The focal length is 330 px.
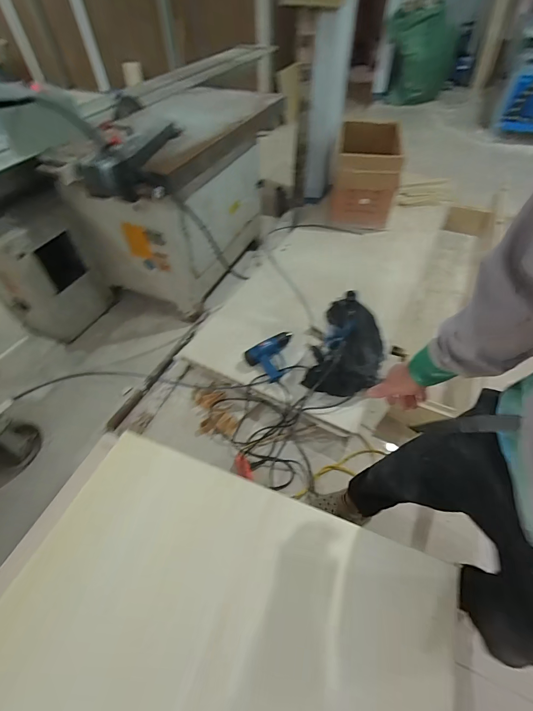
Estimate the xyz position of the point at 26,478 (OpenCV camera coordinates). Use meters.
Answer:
(-0.957, 0.490, 1.334)

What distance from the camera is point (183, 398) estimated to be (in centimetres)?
142.4

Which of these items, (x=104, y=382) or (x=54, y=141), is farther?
(x=104, y=382)

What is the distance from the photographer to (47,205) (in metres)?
1.47

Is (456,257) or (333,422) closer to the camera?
(333,422)

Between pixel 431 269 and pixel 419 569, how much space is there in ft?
5.59

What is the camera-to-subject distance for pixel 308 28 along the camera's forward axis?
69.29 inches

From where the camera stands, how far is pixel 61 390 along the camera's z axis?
1557mm

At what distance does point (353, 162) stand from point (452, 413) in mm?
1349

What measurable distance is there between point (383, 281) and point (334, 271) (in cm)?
27.6

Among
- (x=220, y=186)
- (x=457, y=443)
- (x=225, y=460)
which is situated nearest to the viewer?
(x=457, y=443)

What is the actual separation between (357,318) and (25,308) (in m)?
1.54

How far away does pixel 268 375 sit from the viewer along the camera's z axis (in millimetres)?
1360

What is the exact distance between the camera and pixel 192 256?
5.157 feet

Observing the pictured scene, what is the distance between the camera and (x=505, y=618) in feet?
1.65

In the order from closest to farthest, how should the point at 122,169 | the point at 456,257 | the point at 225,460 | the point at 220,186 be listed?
the point at 122,169, the point at 225,460, the point at 220,186, the point at 456,257

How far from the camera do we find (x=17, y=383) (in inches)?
61.73

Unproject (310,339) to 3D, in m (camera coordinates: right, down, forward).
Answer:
(0.195, -0.071, 1.472)

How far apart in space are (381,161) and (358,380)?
1.23 metres

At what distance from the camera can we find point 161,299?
1832 mm

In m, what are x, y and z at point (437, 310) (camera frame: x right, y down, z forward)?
(0.904, -0.239, 1.766)

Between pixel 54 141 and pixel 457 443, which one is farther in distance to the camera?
pixel 54 141

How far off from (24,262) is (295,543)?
1.53m
